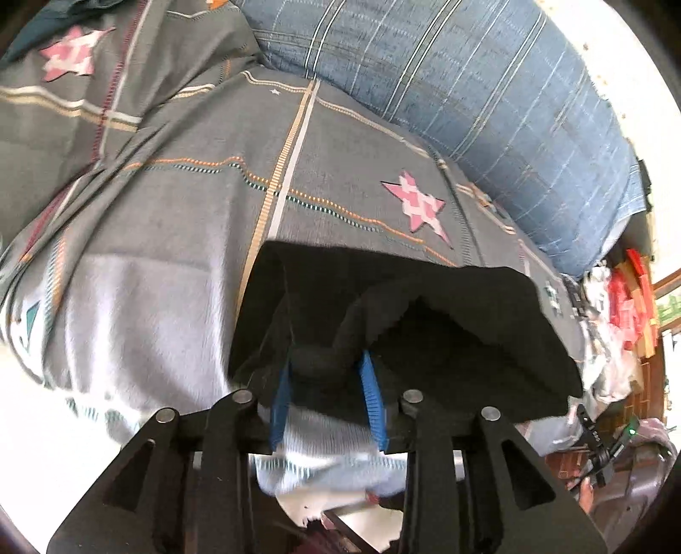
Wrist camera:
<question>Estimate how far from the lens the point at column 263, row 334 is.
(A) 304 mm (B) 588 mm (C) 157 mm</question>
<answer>C</answer>
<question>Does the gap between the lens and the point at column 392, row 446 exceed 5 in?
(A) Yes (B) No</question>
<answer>B</answer>
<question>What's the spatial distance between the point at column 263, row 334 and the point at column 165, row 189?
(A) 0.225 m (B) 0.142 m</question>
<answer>B</answer>
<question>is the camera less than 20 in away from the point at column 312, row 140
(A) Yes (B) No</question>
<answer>A</answer>
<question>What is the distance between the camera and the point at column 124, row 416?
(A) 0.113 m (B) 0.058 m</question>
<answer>A</answer>
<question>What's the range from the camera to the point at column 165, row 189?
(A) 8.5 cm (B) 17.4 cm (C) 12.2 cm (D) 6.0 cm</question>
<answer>B</answer>
